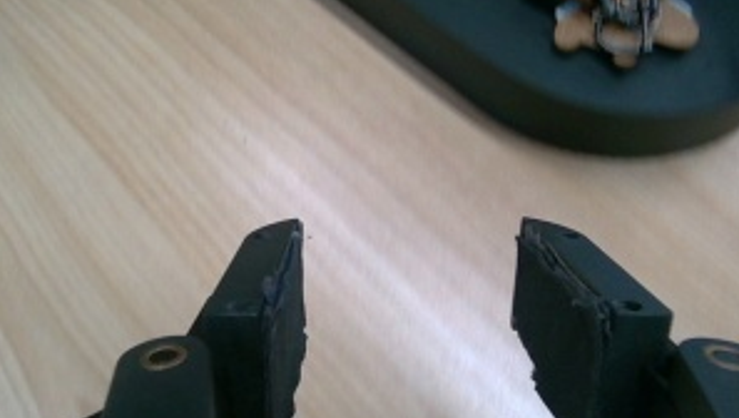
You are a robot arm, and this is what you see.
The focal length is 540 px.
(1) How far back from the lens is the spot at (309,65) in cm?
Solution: 24.2 centimeters.
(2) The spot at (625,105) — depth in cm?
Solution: 21.8 centimeters.
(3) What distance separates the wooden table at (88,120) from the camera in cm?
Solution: 23.7 centimeters.
